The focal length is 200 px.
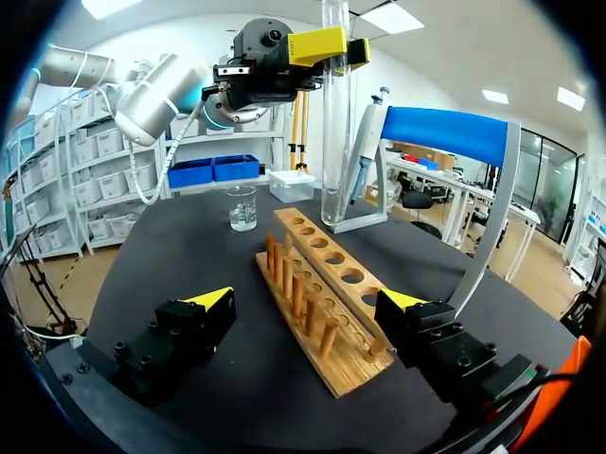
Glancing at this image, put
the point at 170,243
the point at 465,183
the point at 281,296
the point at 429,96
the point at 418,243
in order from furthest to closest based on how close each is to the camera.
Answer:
the point at 429,96
the point at 465,183
the point at 418,243
the point at 170,243
the point at 281,296

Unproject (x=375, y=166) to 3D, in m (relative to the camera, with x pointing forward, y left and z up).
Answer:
(3.100, -1.133, 0.899)

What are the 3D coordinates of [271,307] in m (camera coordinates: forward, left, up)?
(0.232, 0.045, -0.109)

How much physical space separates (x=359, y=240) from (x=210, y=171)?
1538 millimetres

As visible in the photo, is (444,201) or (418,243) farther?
(444,201)

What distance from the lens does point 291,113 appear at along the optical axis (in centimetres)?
165.4

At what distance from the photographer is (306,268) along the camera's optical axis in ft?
0.949

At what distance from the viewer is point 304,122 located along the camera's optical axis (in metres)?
1.931

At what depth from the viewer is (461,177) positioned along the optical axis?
137.5cm

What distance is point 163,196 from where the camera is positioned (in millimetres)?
1455

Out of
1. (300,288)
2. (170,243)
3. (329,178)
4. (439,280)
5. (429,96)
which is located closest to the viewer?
(329,178)

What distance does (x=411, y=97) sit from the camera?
2.918m

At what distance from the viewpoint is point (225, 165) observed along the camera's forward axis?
5.136 feet

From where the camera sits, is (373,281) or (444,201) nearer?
(373,281)

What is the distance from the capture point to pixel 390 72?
2.512 meters

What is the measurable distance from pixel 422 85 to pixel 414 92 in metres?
0.420

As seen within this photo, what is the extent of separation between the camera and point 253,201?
39.6 centimetres

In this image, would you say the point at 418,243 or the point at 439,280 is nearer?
the point at 439,280

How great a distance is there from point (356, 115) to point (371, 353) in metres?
3.067

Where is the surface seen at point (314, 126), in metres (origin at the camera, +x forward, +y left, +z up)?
(2.394, -0.100, 1.233)

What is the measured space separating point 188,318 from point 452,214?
1938mm

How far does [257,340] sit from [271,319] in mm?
34

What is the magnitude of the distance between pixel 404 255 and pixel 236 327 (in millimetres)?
309
